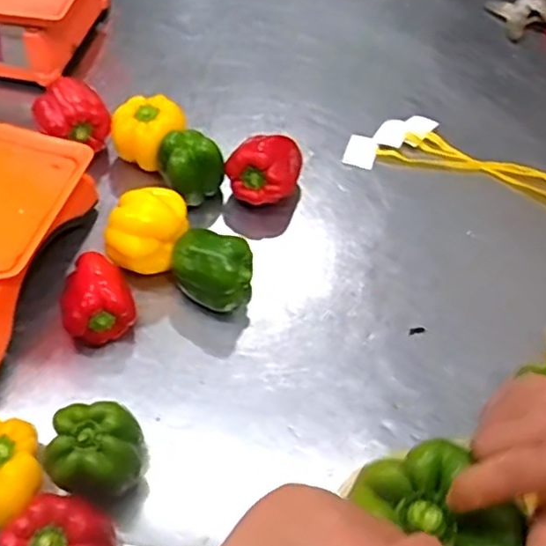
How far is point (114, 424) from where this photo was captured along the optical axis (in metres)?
0.54

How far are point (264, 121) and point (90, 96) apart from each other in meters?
0.25

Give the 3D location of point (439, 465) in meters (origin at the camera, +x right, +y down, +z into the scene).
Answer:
(0.093, 0.109, 0.358)

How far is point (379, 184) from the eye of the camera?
32.73 inches

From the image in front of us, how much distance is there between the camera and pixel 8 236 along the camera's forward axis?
0.62 meters

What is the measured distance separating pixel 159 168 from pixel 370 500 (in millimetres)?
547

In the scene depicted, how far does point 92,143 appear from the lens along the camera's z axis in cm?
81.0

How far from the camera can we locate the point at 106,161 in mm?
847

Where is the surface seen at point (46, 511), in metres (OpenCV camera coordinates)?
(-0.189, 0.199, 0.492)

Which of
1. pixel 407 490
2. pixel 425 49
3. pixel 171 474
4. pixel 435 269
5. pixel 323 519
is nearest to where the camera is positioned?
pixel 323 519

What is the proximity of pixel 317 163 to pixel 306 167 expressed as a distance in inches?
0.71

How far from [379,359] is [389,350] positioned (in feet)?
0.06

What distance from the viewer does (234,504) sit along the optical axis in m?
0.59

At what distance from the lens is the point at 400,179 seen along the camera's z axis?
83.9 cm

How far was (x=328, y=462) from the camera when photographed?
0.62 metres

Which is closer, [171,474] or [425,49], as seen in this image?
[171,474]

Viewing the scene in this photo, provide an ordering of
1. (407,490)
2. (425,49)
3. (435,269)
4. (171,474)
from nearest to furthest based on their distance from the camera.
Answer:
(407,490), (171,474), (435,269), (425,49)

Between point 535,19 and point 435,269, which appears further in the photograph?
point 535,19

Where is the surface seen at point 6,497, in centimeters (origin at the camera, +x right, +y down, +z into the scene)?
(-23.6, 19.8, 51.7)

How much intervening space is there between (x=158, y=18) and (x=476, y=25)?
527mm

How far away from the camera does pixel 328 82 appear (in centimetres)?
94.8

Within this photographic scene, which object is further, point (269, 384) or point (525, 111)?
point (525, 111)

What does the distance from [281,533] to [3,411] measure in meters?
0.44
